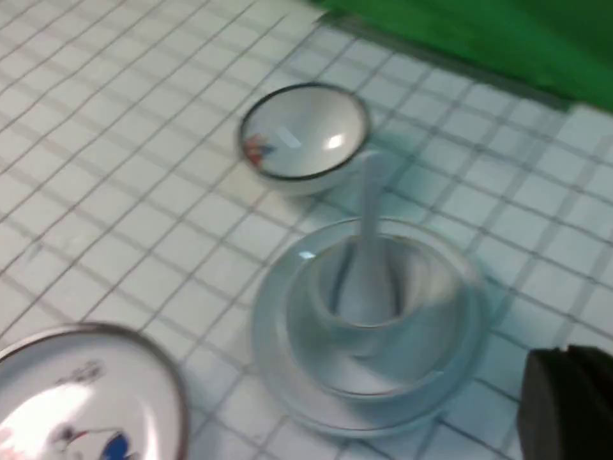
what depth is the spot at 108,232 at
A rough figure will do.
54 centimetres
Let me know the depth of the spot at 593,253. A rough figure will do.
46 centimetres
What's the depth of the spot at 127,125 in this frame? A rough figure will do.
62 centimetres
